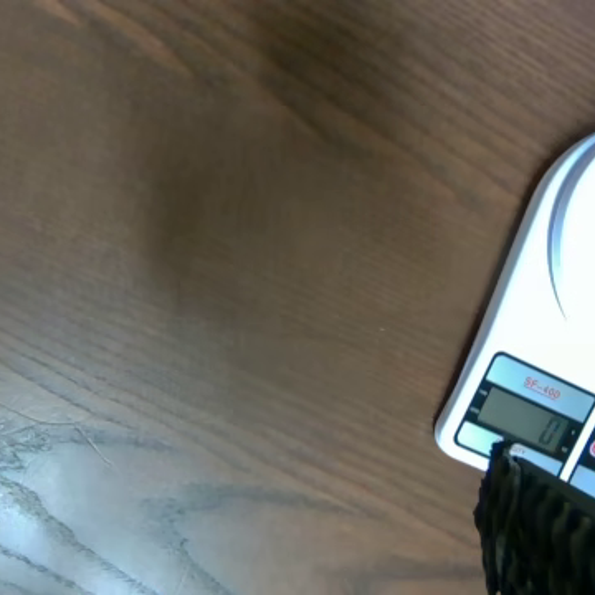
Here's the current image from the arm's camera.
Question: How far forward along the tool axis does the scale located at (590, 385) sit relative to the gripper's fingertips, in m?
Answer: 0.168 m

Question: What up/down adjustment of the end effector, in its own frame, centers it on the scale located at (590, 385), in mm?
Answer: down by 97 mm

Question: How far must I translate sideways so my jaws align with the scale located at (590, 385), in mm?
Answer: right by 192 mm

